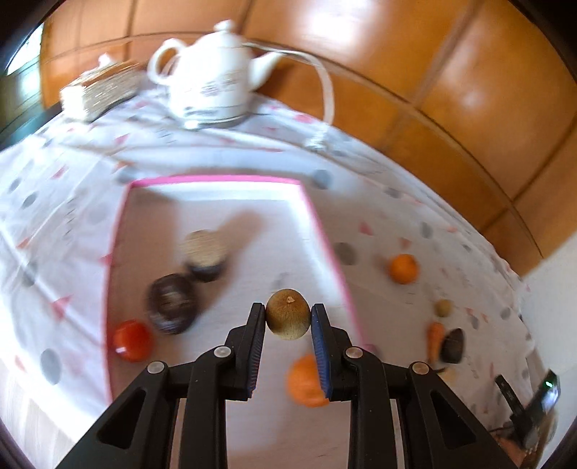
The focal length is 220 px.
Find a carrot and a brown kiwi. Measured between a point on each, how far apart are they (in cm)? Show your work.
Carrot: at (435, 337), depth ≈ 21.4 cm
Brown kiwi: at (287, 315), depth ≈ 10.8 cm
Gap across the image ≈ 19.8 cm
Depth gap = 21.4 - 10.8 = 10.6 cm
Straight-line distance = √(gap across the image² + depth gap²) = √(19.8² + 10.6²) = 22.5 cm
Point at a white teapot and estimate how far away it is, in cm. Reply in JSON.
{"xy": [213, 78], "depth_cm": 24.3}
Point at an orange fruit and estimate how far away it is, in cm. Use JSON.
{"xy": [305, 382], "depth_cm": 12.6}
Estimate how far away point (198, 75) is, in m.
0.235
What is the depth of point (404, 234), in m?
0.322
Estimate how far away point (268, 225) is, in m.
0.231
